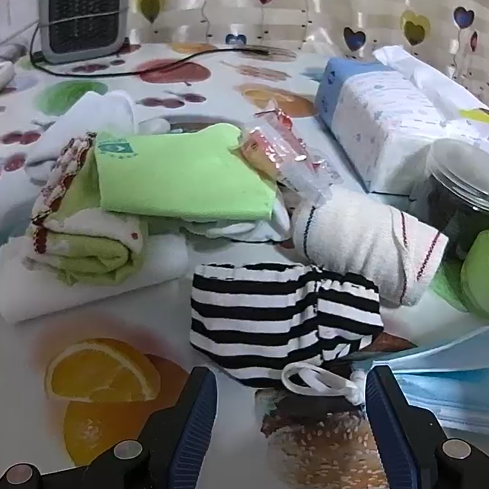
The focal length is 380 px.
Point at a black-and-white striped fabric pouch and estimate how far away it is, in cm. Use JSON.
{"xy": [257, 319], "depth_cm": 15.3}
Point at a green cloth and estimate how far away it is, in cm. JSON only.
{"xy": [188, 176], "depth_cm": 17.4}
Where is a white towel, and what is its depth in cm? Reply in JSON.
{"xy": [26, 293], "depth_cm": 14.9}
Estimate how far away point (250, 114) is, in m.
0.329
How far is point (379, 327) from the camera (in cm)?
16.2
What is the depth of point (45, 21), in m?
0.319
